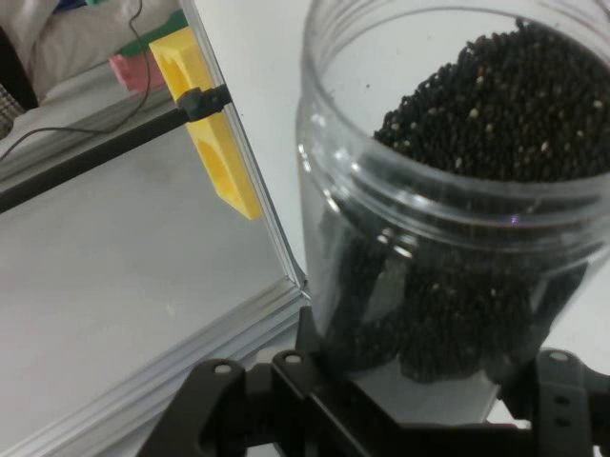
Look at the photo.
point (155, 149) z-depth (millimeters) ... 1623
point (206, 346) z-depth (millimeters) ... 938
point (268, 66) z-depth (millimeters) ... 539
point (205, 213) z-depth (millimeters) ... 1343
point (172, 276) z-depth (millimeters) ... 1194
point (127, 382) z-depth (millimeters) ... 899
